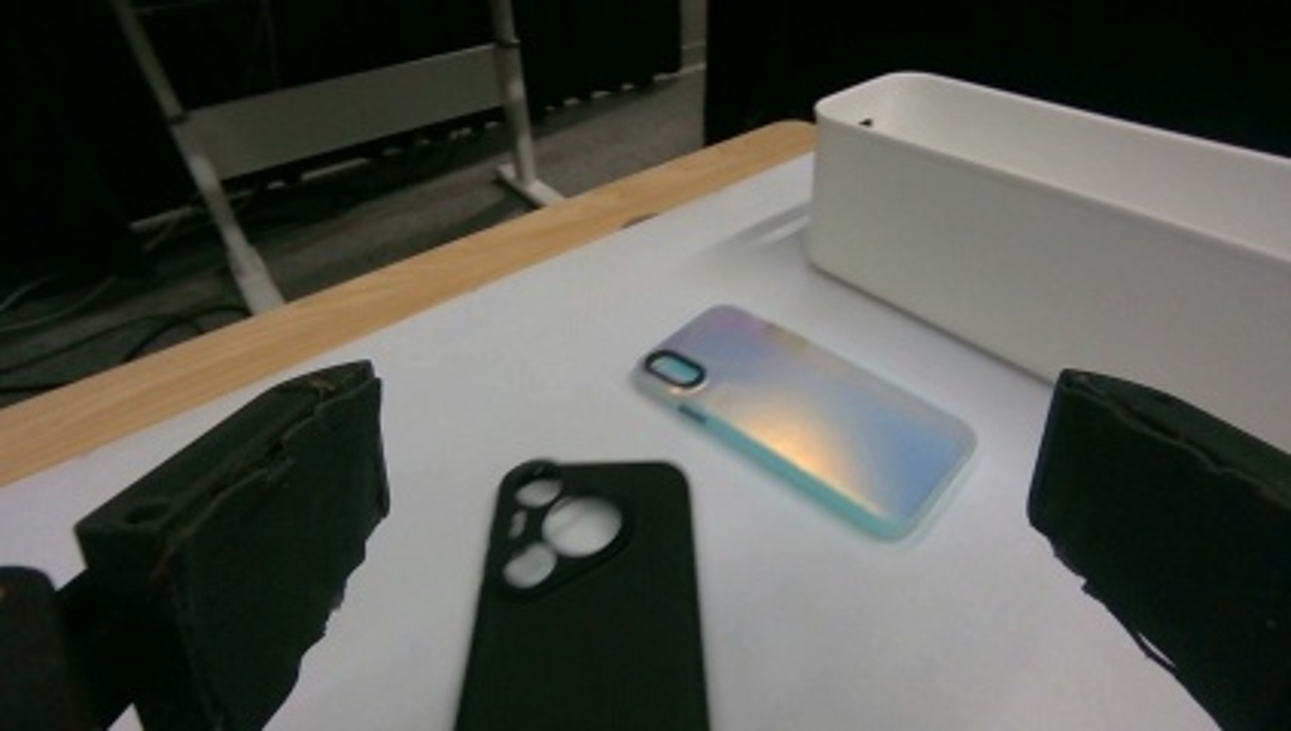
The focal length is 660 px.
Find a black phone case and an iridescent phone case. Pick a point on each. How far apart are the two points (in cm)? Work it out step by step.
Black phone case: at (589, 610), depth ≈ 22.2 cm
Iridescent phone case: at (808, 415), depth ≈ 29.7 cm
Gap across the image ≈ 11.0 cm
Depth gap = 29.7 − 22.2 = 7.5 cm
Total distance = √(gap across the image² + depth gap²) = √(11.0² + 7.5²) = 13.3 cm
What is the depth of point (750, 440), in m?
0.289
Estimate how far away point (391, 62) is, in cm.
179.8
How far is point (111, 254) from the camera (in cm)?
136.1
